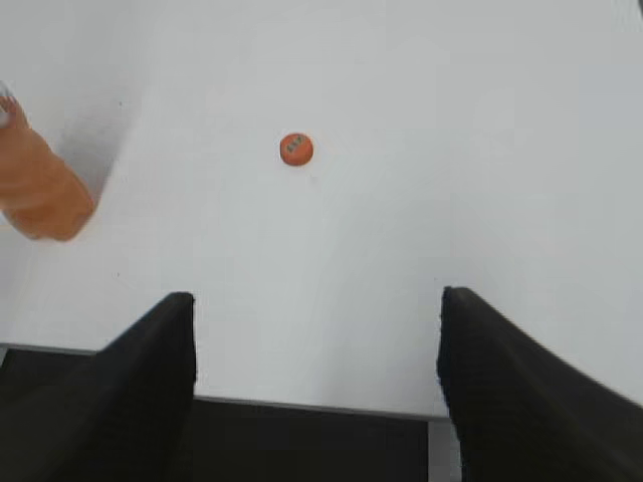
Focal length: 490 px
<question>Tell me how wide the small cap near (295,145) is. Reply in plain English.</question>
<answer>The real-world width of the small cap near (295,145) is close to 0.03 m.</answer>
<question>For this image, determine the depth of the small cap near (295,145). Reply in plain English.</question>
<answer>From where the picture was taken, the small cap near (295,145) is about 0.42 m away.</answer>
